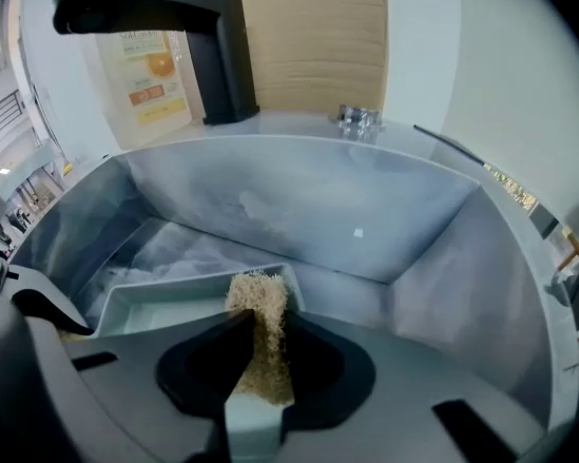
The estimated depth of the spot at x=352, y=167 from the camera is 90 mm.
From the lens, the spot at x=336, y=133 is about 93 mm away.
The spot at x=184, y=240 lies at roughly 206 mm from the camera.
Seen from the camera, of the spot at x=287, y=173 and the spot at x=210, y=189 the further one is the spot at x=210, y=189.
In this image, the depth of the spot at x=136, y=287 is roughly 116 mm.
